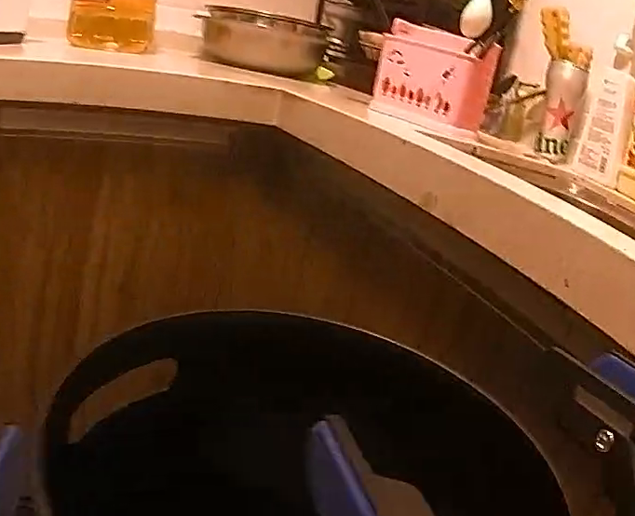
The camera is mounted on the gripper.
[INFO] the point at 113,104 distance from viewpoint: 0.61 m
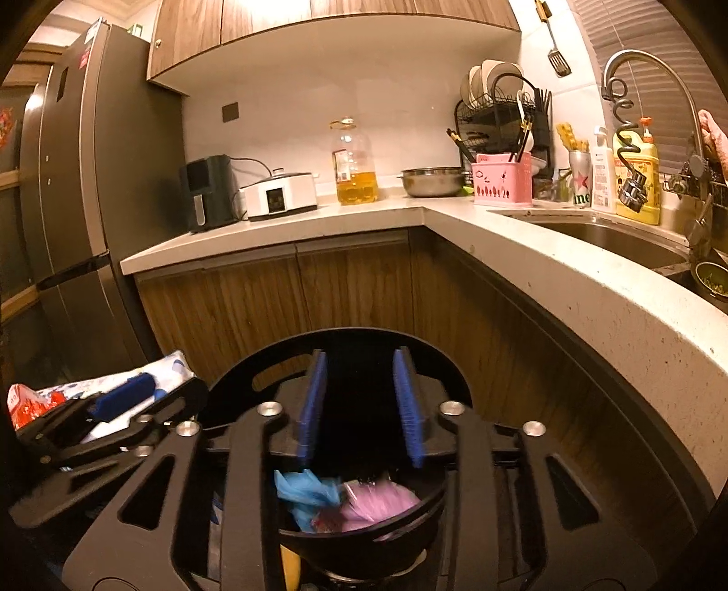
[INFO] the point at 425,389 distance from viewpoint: 0.10 m
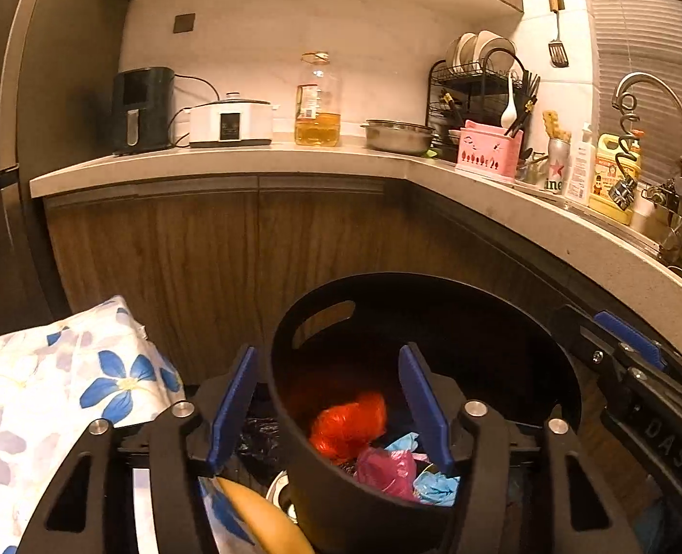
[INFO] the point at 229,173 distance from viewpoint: 0.59 m
